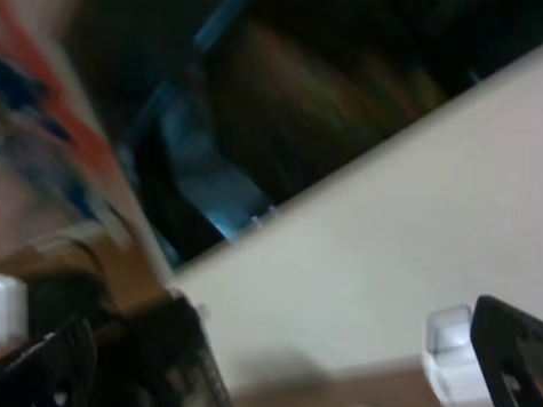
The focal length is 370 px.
**Question:** The spot at pixel (92, 136) closer than the white block at (447, 353)? (Y/N)
**Answer:** N

**Question:** Which is nearer to the camera, would you say: the spot at pixel (44, 244) or the spot at pixel (329, 24)? Answer in a sentence.
**Answer:** Pretty sure it's the spot at pixel (329, 24).

**Question:** I'd like the distance from the camera to the spot at pixel (454, 56). Tell me briefly.
**Answer:** About 67.5 cm from the camera.

**Question:** Work out whether the spot at pixel (518, 101) or the spot at pixel (302, 41) is the more distant one. Answer in a sentence.
**Answer:** The more distant is the spot at pixel (302, 41).

**Question:** What's the camera's distance to the spot at pixel (232, 263)? Tell me briefly.
**Answer:** Roughly 92.9 cm from the viewpoint.

**Question:** Please give distance of the spot at pixel (92, 136) from the white block at (447, 353). Tell me briefly.
**Answer:** Approximately 114.2 cm.

